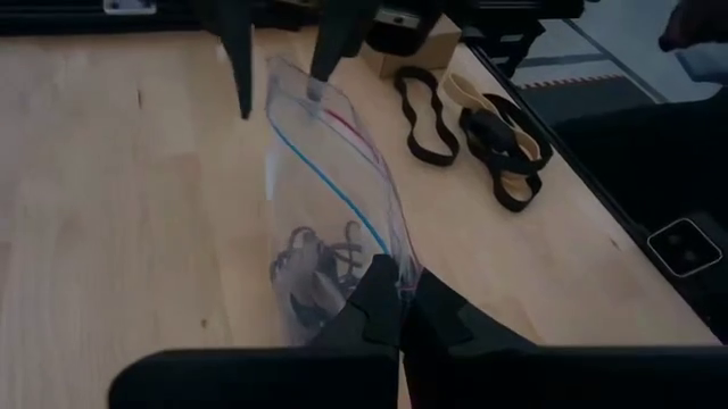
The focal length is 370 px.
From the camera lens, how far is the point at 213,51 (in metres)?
0.416

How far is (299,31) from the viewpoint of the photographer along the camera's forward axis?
1.530 feet

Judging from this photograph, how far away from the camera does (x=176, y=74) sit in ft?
1.252

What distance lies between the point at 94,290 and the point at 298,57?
31.8 centimetres

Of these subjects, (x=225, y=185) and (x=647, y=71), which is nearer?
(x=225, y=185)

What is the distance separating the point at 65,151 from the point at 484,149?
37.4 cm

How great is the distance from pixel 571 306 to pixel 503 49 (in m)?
0.486

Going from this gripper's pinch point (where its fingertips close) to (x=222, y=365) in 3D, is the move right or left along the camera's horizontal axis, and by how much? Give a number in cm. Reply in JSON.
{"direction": "left", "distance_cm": 2.4}

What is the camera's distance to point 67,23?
38.0 centimetres

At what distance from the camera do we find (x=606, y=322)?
0.301 m

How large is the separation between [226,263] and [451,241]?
18.4 cm

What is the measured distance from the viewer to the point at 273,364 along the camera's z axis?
0.035m

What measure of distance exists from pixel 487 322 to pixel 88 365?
25.4 centimetres

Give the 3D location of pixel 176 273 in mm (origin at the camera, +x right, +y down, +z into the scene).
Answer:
(-136, 47, 262)

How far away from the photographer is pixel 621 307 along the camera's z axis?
12.28 inches

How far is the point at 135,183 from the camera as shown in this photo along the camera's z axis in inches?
11.74

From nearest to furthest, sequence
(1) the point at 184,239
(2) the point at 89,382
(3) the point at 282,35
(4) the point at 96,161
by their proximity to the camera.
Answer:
(2) the point at 89,382 < (1) the point at 184,239 < (4) the point at 96,161 < (3) the point at 282,35

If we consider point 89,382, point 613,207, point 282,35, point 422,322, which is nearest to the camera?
point 422,322

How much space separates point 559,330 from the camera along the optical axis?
28.9cm

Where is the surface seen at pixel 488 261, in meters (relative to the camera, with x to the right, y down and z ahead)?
(0.104, 0.046, 0.315)

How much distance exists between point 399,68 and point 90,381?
40.3 centimetres

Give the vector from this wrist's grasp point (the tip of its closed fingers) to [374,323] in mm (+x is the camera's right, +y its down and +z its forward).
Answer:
(-9, 2, -43)

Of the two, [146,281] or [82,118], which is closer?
[146,281]

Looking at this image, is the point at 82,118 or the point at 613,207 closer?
the point at 82,118

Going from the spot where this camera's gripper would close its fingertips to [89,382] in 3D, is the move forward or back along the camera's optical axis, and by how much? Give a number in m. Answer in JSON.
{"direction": "forward", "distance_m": 0.105}

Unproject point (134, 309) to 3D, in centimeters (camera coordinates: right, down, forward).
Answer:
(-15.4, 6.8, 24.3)

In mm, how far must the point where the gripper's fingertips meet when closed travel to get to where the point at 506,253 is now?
243
